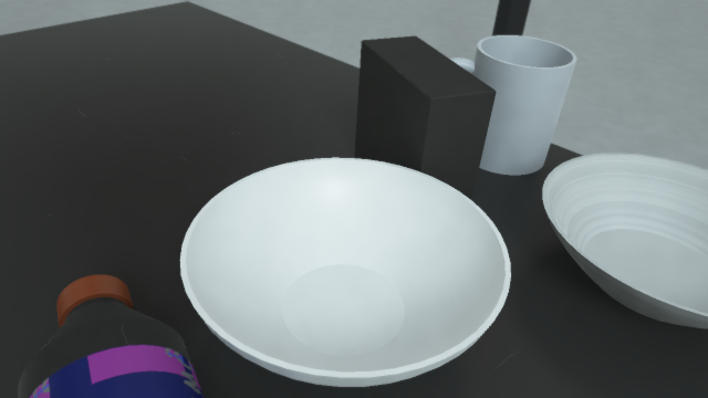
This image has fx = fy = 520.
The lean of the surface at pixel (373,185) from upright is 33°.
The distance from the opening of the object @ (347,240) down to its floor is 4.6 cm.
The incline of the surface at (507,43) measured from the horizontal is 90°.
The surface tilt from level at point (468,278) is 46°.
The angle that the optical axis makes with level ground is 35°.
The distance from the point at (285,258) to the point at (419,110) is 11.5 cm.
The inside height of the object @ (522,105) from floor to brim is 7.8 cm.
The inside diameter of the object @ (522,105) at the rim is 6.6 cm.
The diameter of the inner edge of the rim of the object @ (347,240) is 15.1 cm.
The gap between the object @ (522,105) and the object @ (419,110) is 1.7 cm.
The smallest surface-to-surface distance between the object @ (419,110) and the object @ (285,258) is 0.4 cm.
